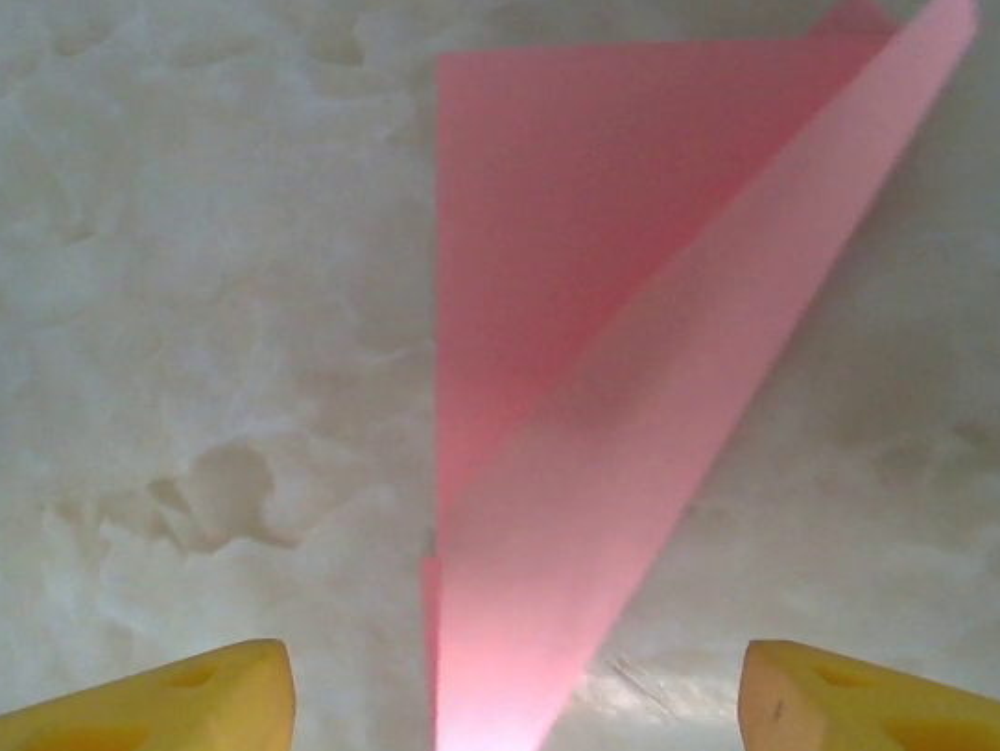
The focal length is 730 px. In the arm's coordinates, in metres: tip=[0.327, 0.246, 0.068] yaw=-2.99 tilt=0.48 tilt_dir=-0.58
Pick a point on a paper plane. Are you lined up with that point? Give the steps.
Paper plane: at (550, 416)
Spot straight below the gripper: (617, 543)
Offset right in the image ≈ -0.013 m
Offset up in the image ≈ 0.026 m
Image right, in the arm's axes = (cos(yaw), sin(yaw)) = (cos(-2.99), sin(-2.99)) = (-0.989, -0.151)
Image up, in the arm's axes = (-sin(yaw), cos(yaw)) = (0.151, -0.989)
Move = offset right × image right + offset up × image up = -0.013 × (-0.989, -0.151) + 0.026 × (0.151, -0.989) = (0.017, -0.024) m
Target = tip + move = (0.327, 0.246) + (0.017, -0.024) = (0.344, 0.222) m
Distance to move = √(0.017² + (-0.024)²) = 0.029 m
Lined up (within 0.02 m)? 0.029 ≥ 0.02, so no
